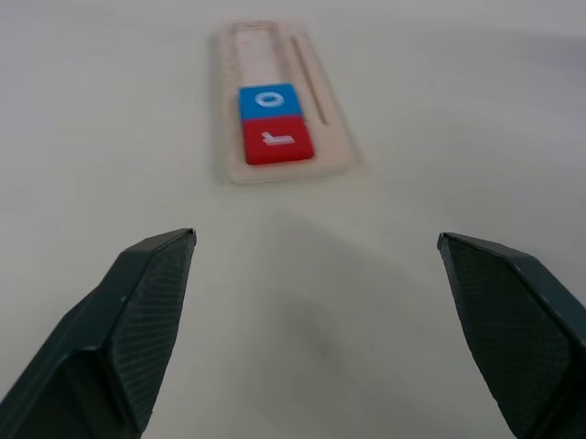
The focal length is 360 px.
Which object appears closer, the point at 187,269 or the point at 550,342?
the point at 550,342

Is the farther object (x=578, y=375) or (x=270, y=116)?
(x=270, y=116)

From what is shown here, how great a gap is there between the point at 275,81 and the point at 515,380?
21.0cm

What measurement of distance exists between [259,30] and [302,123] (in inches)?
5.16

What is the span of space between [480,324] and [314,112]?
0.530 feet

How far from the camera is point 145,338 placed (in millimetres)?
68

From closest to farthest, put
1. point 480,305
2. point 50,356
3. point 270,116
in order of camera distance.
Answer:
point 50,356, point 480,305, point 270,116

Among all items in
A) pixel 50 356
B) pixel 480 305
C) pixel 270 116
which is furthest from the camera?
pixel 270 116

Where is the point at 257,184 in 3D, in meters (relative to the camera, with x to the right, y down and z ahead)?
(-0.018, -0.019, 0.184)

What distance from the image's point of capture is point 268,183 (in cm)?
18.5

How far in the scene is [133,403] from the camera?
63 millimetres

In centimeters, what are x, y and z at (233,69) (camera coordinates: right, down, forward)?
(-4.0, -10.2, 24.0)

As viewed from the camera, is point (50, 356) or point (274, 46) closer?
point (50, 356)

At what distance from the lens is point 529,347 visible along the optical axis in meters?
0.07

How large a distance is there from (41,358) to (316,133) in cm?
16.9

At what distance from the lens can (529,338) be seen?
0.212 feet

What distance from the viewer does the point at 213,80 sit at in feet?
0.79

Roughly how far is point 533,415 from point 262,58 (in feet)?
0.81

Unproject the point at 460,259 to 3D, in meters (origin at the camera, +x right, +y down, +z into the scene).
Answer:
(0.043, 0.010, 0.092)

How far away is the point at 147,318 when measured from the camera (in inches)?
2.72

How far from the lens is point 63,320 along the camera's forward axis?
0.06 meters

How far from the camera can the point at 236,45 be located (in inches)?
10.31
